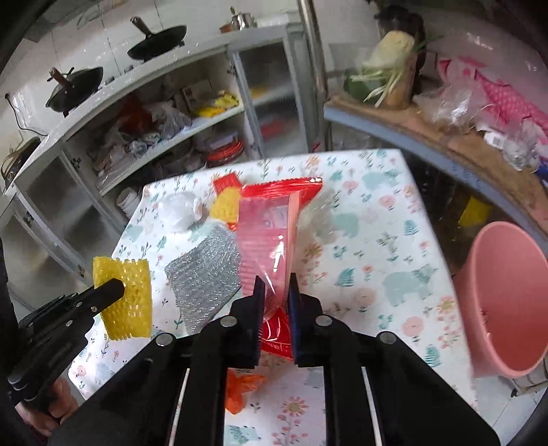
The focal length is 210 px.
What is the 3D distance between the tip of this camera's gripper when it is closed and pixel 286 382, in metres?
0.11

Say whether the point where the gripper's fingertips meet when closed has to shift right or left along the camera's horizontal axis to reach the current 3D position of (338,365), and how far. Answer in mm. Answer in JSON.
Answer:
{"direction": "right", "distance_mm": 19}

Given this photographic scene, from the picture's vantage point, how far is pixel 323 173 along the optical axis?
0.32 metres

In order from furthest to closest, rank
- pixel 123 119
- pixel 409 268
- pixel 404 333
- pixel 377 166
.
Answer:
pixel 123 119 → pixel 377 166 → pixel 409 268 → pixel 404 333

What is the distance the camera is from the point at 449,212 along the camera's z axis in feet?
1.80

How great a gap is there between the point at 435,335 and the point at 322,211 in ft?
0.68

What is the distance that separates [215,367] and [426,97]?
50.5 cm

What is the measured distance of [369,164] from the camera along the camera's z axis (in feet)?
1.01

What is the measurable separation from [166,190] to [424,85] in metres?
0.79

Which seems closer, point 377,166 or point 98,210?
point 377,166

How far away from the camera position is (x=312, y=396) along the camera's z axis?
0.453 feet

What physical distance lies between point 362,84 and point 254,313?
1.606 feet

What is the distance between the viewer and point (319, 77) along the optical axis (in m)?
0.42

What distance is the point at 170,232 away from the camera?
0.31 meters

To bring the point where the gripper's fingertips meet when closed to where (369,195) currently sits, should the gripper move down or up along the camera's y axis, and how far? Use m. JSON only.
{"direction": "up", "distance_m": 0.081}

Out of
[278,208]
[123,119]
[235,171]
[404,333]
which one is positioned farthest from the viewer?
[123,119]

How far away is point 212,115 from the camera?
86.6 centimetres

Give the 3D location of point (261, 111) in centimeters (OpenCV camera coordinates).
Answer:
(-6.0, -50.3, 82.8)

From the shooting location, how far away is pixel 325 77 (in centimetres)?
41.9

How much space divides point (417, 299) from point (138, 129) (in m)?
1.21

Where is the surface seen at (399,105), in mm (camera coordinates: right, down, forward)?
(284, -277, 361)

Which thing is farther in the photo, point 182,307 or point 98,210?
point 98,210

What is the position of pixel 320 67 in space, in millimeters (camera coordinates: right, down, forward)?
(111, -387, 399)

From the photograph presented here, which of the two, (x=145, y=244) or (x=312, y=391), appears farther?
(x=145, y=244)

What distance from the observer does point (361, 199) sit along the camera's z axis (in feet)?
0.90

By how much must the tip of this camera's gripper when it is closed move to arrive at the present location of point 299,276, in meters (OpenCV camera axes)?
(0.026, 0.018, 0.095)

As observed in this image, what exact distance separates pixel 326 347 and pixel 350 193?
25.3 centimetres
